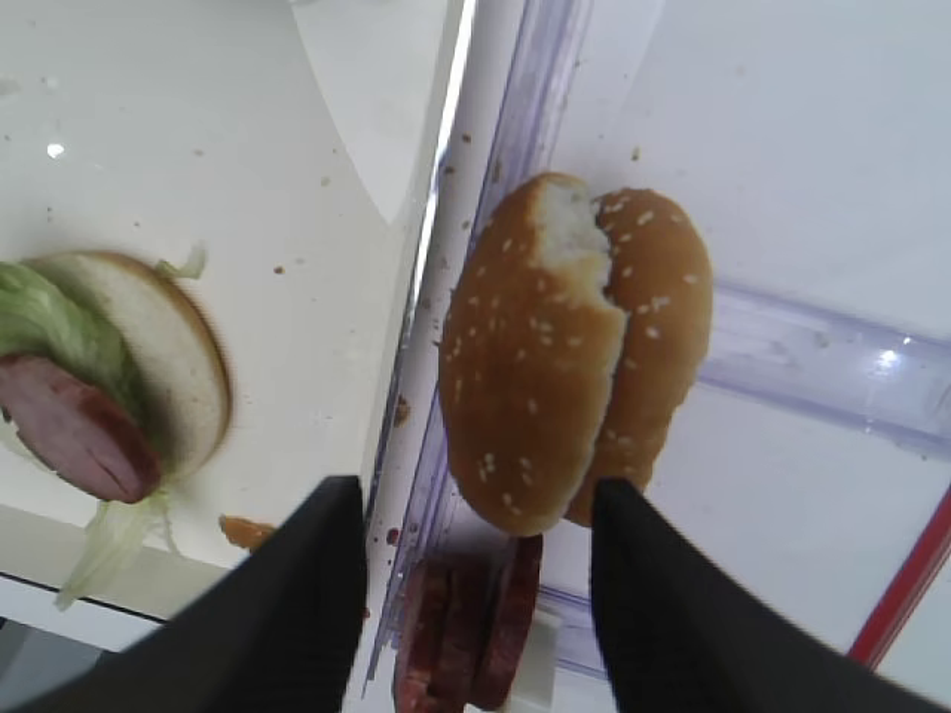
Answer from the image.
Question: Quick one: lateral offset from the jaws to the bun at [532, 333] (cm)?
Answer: right 1.1

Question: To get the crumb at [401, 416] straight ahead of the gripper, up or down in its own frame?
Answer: down

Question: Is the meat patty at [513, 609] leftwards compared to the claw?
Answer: no

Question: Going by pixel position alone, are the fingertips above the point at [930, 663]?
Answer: yes

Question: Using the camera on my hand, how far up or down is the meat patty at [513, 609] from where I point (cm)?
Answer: down 8.4

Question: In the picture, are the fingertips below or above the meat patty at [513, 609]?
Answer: above

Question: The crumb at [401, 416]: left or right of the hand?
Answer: left

